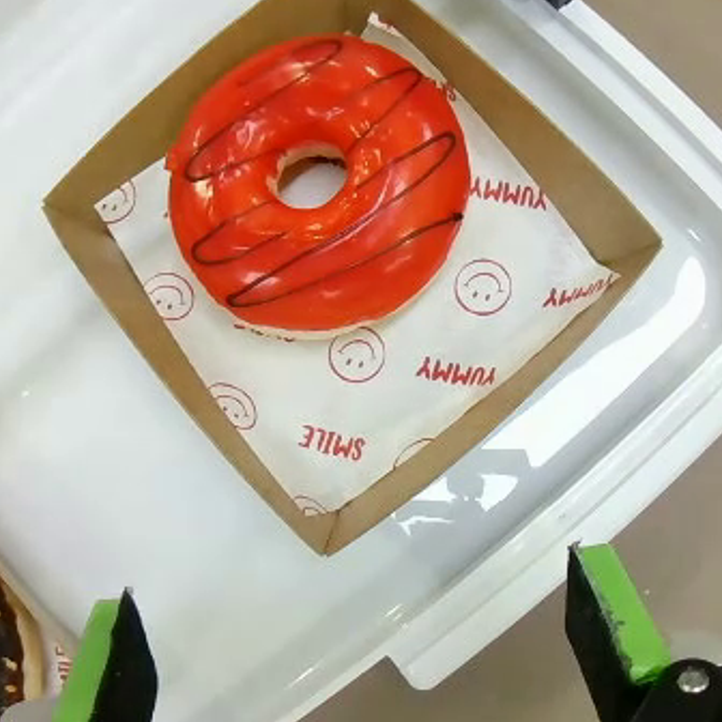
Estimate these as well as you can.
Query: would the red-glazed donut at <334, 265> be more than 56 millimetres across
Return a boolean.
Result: True
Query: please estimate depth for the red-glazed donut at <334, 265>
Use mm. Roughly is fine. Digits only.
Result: 215
